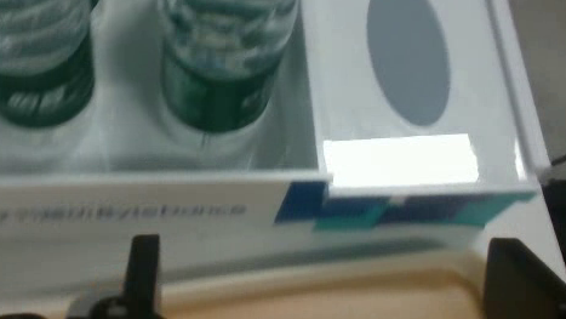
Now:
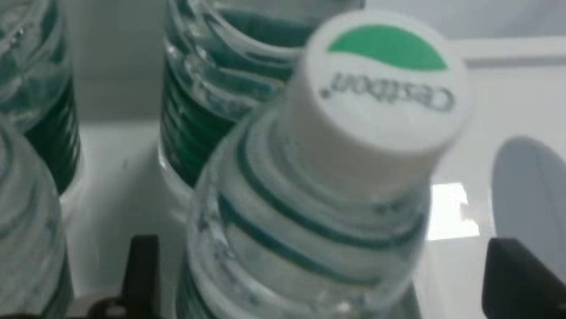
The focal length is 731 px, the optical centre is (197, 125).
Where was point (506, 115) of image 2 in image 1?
out of view
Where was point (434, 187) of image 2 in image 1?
[333, 3]
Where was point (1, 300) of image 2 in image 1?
[53, 23]
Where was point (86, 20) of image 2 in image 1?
out of view
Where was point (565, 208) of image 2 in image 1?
[421, 19]
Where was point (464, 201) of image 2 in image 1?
[353, 12]
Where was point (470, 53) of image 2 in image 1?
out of view
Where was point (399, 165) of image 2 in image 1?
out of view
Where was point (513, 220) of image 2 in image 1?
[384, 24]
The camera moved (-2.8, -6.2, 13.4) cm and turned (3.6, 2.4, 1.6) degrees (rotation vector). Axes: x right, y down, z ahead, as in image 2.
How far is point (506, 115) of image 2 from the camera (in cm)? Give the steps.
Match in image 1: out of view, so can't triangulate
Depth ~ 27.1 cm
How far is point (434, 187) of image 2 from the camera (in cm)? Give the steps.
Match in image 1: (333, 3)
Lens distortion: small
Corrected for the turn = (333, 3) rotated by (-3.6, -2.4, -1.6) degrees = (298, 47)
Disparity in y = 47 - 187 = -140 px
Pixels from centre = 47 - 125 = -78 px
Depth = (focal length * move down - pixels from centre * move ahead) / disparity = (731 * (-6.2) - (-78) * 13.4) / (-140) = (-4532.2 - (-1045.2)) / (-140) = -3487 / (-140) = 24.9 cm
